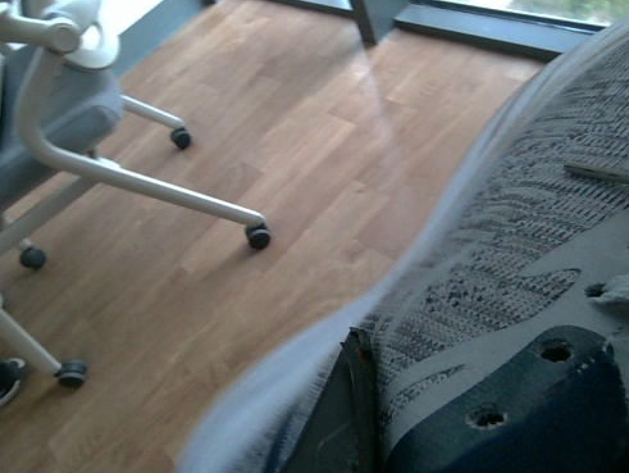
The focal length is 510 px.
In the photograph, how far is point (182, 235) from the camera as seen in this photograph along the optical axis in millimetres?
1104

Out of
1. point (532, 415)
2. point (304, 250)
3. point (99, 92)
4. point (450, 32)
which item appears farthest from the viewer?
point (450, 32)

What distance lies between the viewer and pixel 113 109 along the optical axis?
28.94 inches

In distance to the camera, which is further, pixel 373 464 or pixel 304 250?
pixel 304 250

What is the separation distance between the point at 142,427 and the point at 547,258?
0.89 metres

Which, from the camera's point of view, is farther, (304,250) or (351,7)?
(351,7)

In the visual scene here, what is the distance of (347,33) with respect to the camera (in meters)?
1.40

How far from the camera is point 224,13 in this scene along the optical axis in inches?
68.87

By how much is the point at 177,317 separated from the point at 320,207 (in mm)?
345

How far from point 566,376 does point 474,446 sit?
15 mm

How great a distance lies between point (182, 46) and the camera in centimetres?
170.0

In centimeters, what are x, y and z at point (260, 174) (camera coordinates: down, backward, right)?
(-13.6, -113.8, -11.9)

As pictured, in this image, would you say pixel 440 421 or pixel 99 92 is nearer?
pixel 440 421

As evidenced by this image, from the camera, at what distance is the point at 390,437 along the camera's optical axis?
0.235ft

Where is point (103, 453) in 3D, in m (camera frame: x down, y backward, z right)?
(0.359, -0.850, -0.350)

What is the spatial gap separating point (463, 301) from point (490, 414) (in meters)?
0.03

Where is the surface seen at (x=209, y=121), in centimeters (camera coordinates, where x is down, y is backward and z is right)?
(-30.3, -135.2, -27.6)

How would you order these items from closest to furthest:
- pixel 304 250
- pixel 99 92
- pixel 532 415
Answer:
pixel 532 415
pixel 99 92
pixel 304 250

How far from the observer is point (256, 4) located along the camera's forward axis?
1707 mm

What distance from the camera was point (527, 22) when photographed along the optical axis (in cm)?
114.7

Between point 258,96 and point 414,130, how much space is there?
1.564 ft

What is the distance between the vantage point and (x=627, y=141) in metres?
0.11

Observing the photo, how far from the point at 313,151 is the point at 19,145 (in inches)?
23.09
